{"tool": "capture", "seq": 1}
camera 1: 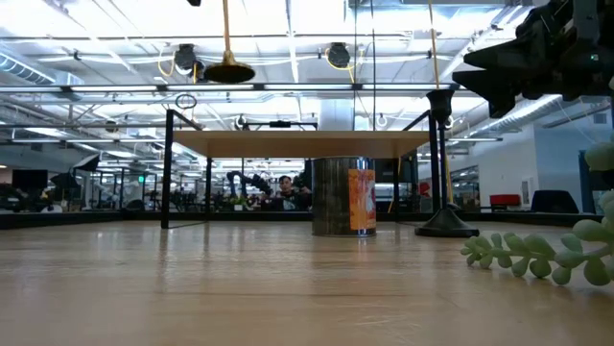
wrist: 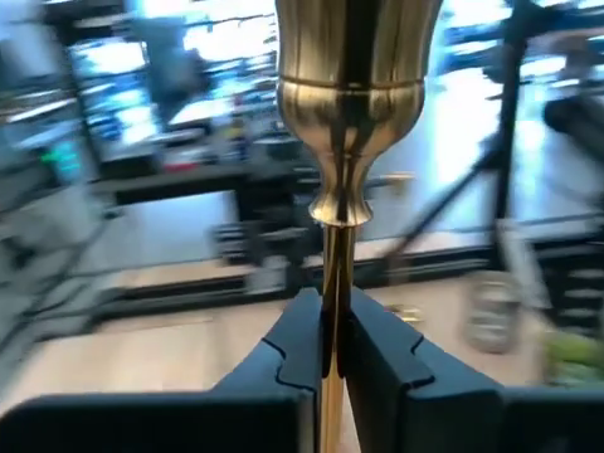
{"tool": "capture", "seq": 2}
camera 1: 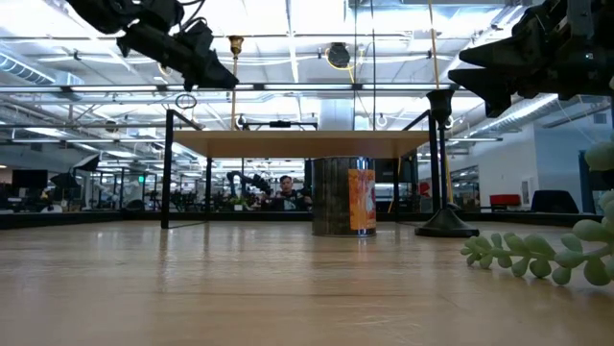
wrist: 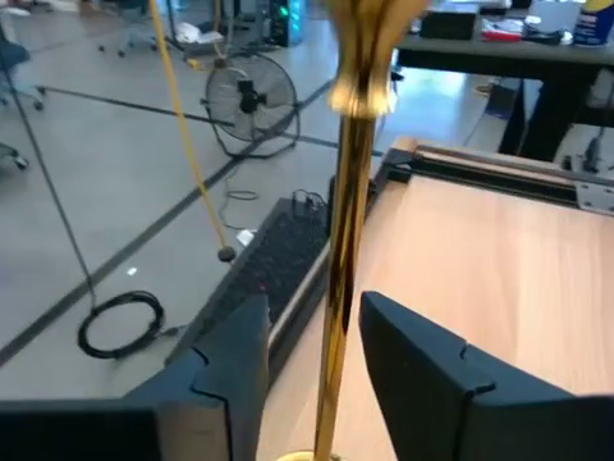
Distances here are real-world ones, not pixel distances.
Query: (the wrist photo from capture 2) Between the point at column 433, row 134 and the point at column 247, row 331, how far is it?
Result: 103.4 inches
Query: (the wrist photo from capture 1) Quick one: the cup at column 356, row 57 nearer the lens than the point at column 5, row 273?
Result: yes
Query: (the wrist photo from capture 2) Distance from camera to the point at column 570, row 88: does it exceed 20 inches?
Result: yes
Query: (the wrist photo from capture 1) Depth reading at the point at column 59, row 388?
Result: 14.6 inches
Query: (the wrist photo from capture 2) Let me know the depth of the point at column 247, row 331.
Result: 3.2 inches
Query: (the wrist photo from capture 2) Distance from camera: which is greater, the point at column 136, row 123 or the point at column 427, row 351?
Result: the point at column 136, row 123
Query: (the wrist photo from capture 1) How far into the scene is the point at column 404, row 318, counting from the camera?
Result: 25.6 inches
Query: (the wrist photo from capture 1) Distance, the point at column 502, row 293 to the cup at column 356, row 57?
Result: 21.9 inches
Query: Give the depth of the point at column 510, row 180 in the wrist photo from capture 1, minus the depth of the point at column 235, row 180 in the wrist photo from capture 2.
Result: -63.1 inches
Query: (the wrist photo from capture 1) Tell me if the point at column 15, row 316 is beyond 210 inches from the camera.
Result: no
